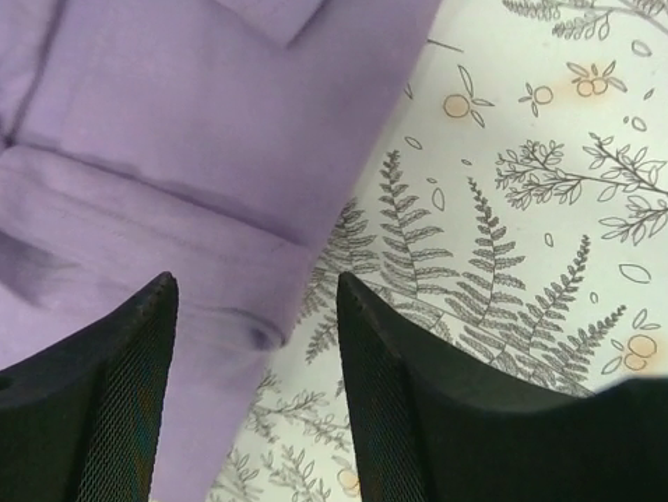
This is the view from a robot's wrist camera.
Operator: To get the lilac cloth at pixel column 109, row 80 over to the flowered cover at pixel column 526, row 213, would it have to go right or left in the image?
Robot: right
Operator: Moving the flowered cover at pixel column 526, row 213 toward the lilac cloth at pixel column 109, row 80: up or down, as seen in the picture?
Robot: up
